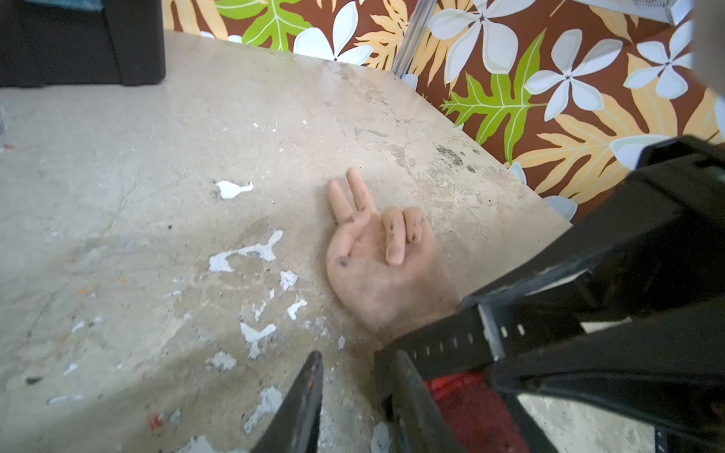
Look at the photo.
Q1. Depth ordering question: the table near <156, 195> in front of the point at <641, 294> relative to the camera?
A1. No.

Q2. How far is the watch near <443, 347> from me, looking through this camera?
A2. 109 millimetres.

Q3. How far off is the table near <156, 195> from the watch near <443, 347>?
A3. 226 millimetres.

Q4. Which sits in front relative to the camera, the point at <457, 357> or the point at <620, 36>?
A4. The point at <457, 357>.

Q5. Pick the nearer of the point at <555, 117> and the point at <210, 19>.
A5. The point at <210, 19>.

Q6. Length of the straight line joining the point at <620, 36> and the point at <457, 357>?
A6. 637 millimetres.

